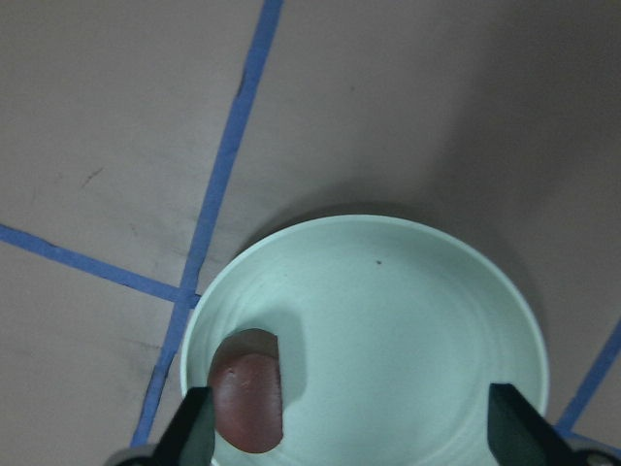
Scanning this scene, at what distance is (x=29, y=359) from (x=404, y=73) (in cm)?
27.6

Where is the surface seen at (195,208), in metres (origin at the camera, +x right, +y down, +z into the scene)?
(-0.064, -0.013, 0.243)

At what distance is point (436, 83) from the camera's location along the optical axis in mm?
216

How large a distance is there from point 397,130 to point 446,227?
57mm

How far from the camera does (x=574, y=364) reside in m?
0.247

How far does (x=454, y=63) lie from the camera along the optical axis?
0.213 meters

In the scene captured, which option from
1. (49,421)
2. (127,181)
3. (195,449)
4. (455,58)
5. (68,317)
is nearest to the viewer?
(195,449)

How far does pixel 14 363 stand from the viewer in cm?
27.9

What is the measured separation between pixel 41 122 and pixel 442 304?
235mm

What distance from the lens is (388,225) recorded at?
219mm

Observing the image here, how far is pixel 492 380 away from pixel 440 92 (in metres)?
0.159

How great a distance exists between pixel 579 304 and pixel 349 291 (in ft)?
0.400

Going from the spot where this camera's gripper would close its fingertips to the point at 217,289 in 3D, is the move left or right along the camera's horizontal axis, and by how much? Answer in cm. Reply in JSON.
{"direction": "left", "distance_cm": 6.1}

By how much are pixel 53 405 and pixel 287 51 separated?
259 mm

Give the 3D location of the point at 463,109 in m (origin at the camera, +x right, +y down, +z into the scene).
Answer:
(0.072, -0.060, 0.218)

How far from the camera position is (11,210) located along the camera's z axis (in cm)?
25.2

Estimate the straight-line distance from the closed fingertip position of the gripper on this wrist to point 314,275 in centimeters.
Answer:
9.0

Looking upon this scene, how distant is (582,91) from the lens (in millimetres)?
211

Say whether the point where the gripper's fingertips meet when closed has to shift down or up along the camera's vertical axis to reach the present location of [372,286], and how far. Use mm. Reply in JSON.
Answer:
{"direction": "up", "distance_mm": 29}

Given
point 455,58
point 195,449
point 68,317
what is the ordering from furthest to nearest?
1. point 68,317
2. point 455,58
3. point 195,449

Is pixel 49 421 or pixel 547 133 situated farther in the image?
pixel 49 421

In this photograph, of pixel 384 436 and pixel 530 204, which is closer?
pixel 530 204

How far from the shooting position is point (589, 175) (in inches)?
8.69

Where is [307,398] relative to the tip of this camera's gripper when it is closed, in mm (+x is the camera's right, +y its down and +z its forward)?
(-16, 39, 103)

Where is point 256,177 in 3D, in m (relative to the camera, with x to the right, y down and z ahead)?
(-0.030, -0.029, 0.235)

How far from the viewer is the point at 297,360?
0.258 meters
